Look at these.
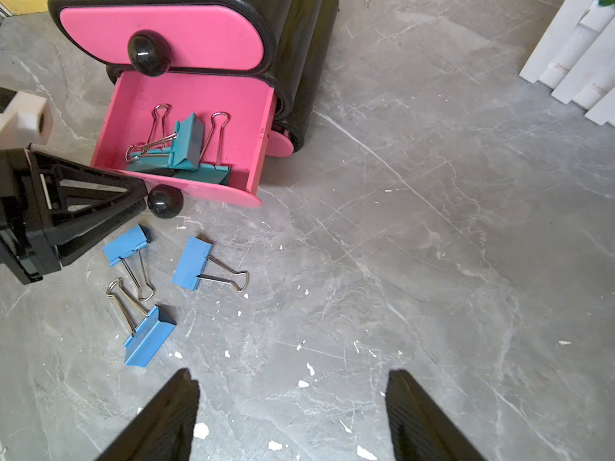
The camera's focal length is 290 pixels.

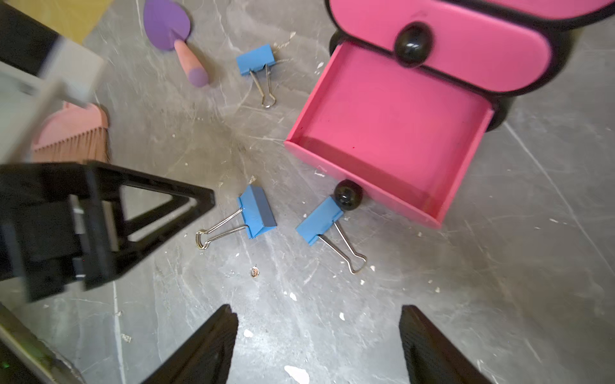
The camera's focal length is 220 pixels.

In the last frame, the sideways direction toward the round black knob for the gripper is right.
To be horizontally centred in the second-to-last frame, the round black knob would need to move right.
